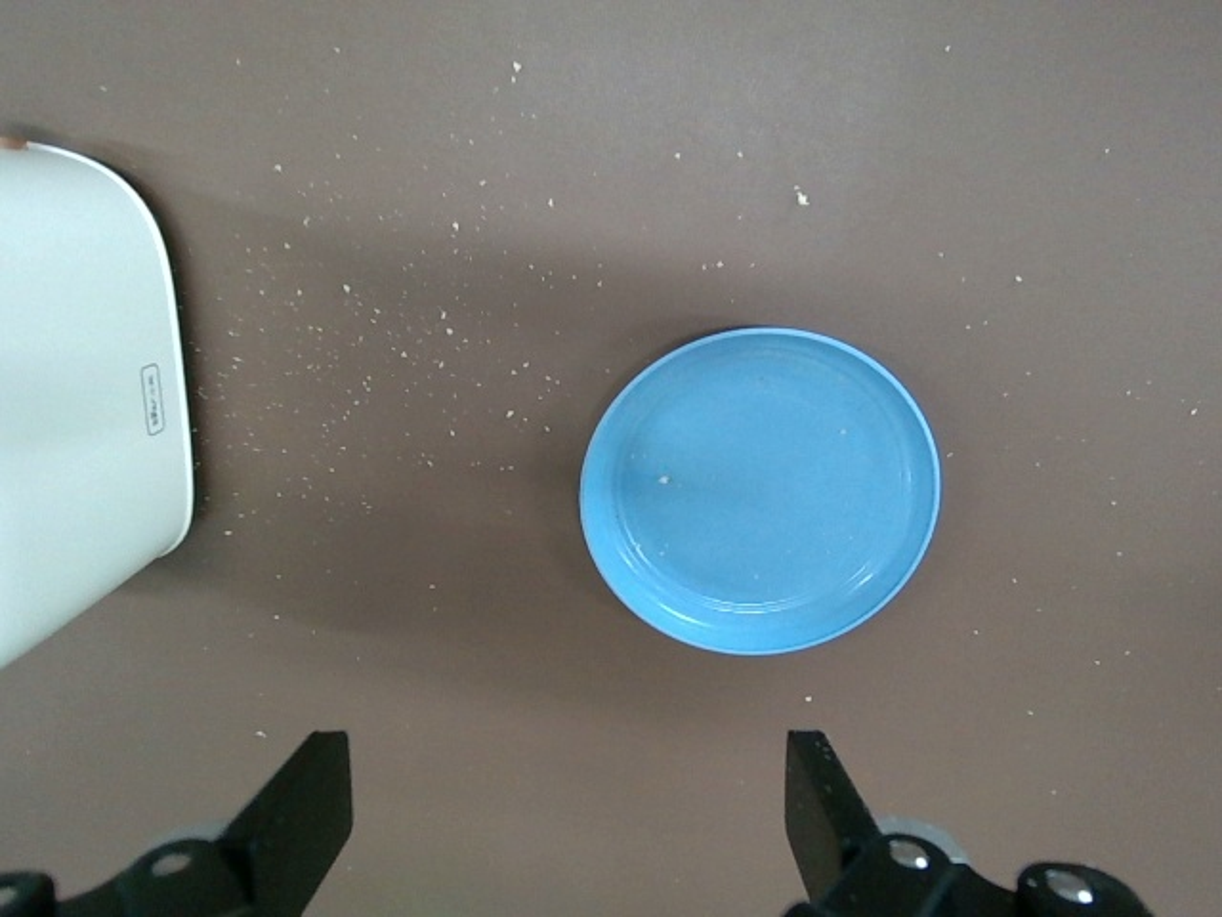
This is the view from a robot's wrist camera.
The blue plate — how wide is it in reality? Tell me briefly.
Around 0.196 m across.
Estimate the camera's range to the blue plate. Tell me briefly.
Roughly 0.425 m.
